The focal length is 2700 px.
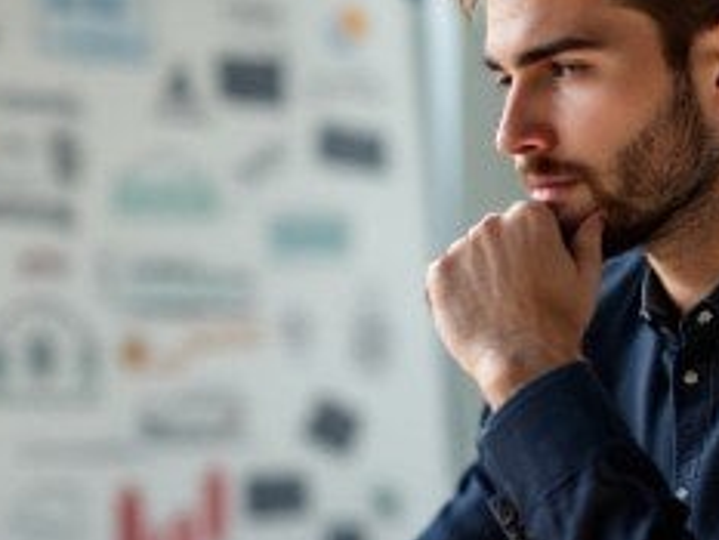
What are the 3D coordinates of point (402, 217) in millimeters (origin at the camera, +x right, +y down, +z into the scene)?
(75, -91, 4717)

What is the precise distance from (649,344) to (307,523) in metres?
2.51

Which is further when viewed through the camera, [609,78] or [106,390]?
[106,390]

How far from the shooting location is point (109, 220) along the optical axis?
172 inches

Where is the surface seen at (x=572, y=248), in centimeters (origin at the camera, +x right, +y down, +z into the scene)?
(15, -2, 196)

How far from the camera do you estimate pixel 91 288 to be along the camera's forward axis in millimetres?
4325

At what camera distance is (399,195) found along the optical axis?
4.72m

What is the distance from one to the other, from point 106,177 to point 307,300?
44 centimetres

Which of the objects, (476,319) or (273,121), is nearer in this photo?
(476,319)

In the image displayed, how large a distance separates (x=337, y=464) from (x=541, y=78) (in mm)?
2631

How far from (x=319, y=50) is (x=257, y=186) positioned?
0.28 metres

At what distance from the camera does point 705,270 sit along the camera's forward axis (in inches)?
80.3

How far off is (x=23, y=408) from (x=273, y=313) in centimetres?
52

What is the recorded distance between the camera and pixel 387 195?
4701 millimetres

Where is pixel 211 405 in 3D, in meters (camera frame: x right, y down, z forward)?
(-0.24, 0.22, 4.44)

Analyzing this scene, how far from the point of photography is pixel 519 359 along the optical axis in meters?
1.74

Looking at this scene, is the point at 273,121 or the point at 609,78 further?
the point at 273,121

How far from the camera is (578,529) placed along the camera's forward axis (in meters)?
1.60

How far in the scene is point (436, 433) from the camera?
15.5 ft

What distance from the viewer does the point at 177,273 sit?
14.6ft

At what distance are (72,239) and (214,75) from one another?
403 mm
